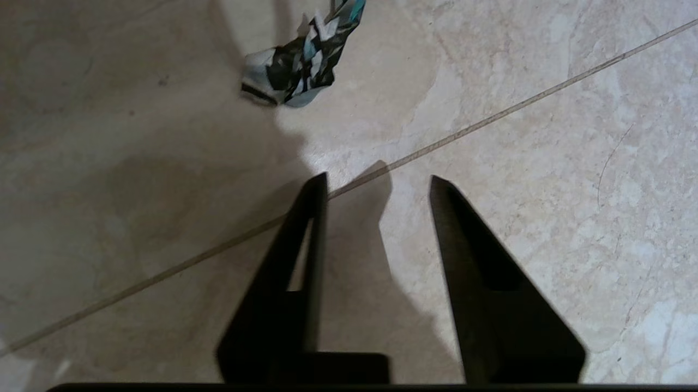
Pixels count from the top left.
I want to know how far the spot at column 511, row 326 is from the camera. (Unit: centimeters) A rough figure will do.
Around 7 centimeters.
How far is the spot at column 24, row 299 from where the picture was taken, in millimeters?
Around 116 millimeters.
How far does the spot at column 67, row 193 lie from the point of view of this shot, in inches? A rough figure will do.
Around 5 inches.
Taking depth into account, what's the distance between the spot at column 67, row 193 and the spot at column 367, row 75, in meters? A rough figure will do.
Around 0.11 meters.
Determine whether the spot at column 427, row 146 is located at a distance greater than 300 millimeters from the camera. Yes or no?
No.
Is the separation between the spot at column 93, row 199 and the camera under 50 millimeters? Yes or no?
No.
